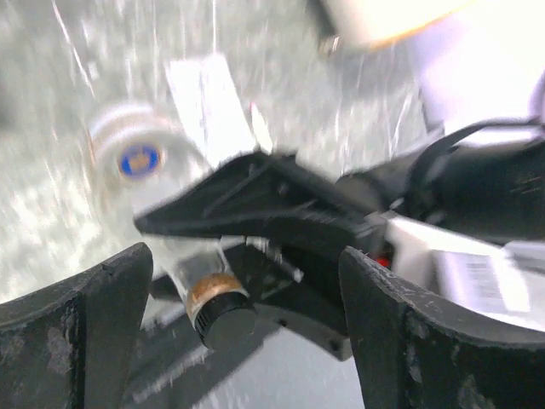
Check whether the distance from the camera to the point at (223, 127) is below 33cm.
No

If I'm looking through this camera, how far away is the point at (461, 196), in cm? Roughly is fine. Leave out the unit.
21

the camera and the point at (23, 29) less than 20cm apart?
No

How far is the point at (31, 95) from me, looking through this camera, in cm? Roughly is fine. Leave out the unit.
32

